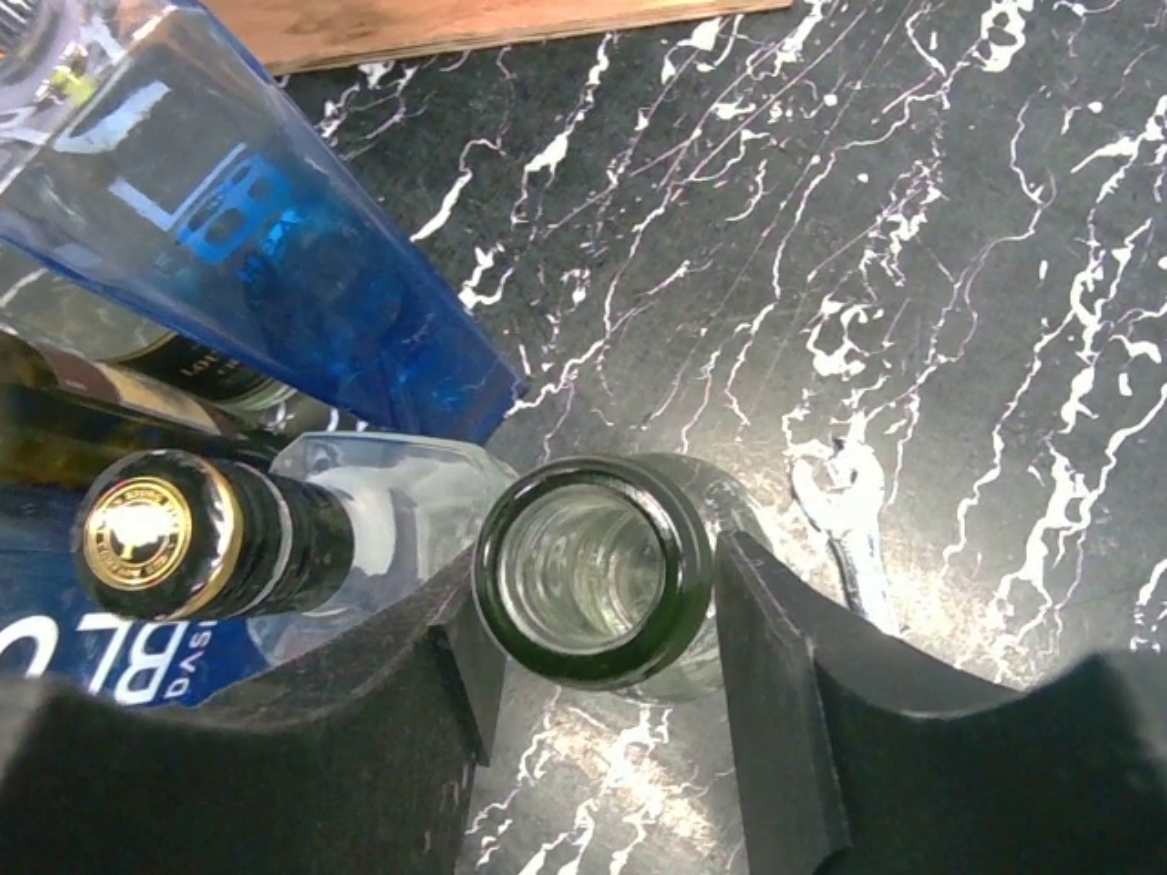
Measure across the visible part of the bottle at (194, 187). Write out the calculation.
True size: about 6.0 cm
Endpoints: (125, 305), (263, 71)
Apparent size = sqrt((263 - 125)^2 + (305 - 71)^2) = 272 px
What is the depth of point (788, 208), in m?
0.418
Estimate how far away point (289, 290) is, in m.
0.214
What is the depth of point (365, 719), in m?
0.064
